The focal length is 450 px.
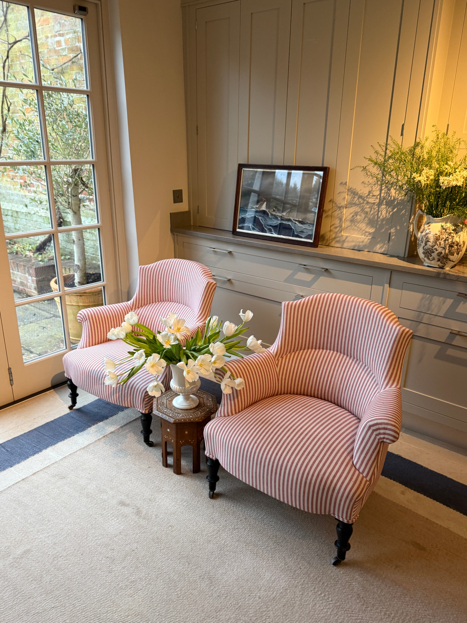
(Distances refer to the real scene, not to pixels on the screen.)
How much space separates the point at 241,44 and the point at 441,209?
5.41 feet

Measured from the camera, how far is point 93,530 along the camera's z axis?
185 centimetres

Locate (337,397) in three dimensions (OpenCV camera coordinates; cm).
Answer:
(48, 39, 205)

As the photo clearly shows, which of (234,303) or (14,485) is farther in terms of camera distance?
(234,303)

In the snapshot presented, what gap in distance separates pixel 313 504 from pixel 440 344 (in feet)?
3.83

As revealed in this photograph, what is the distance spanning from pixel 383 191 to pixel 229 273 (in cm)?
114

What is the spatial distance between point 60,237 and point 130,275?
589 mm

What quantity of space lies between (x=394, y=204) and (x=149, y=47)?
1.87 metres

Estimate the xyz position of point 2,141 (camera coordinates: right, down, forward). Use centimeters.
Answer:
(-127, -93, 246)

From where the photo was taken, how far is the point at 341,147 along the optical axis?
8.51ft

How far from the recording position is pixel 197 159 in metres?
3.30

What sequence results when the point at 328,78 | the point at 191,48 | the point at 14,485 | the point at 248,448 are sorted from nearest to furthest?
the point at 248,448 < the point at 14,485 < the point at 328,78 < the point at 191,48

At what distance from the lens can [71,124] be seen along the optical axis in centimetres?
277

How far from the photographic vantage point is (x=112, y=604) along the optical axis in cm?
155

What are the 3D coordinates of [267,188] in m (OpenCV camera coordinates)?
(0.22, -0.80, 2.93)

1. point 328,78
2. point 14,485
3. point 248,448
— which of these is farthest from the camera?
point 328,78

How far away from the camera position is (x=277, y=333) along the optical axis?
3012 millimetres

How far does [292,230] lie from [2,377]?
198cm

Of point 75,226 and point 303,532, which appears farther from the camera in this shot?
point 75,226

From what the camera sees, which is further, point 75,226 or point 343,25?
point 75,226

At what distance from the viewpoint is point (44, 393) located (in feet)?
9.49

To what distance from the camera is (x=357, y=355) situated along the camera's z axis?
6.66 ft

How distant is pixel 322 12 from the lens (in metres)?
2.47
